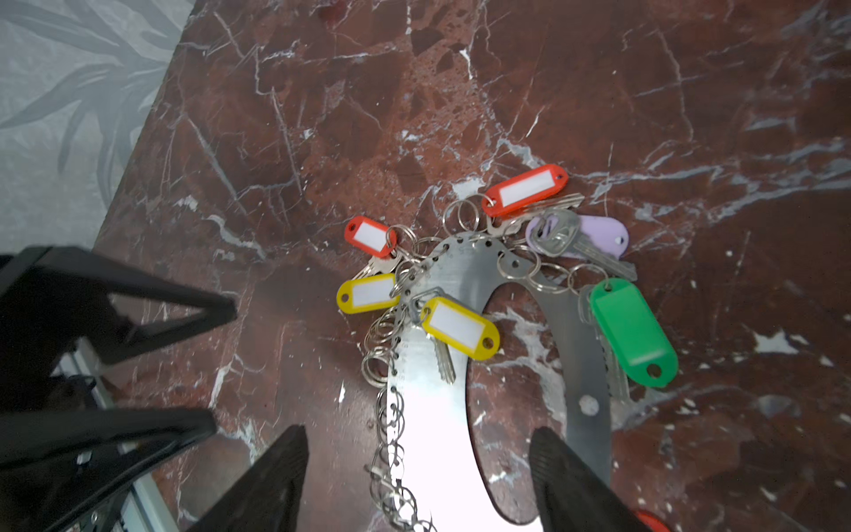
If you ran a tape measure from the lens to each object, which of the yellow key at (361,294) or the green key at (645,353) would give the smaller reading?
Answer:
the green key
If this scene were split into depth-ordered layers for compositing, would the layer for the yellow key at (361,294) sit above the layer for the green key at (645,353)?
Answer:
no
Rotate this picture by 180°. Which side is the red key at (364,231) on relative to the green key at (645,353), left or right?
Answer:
right
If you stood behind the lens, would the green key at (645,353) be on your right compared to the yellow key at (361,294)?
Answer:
yes
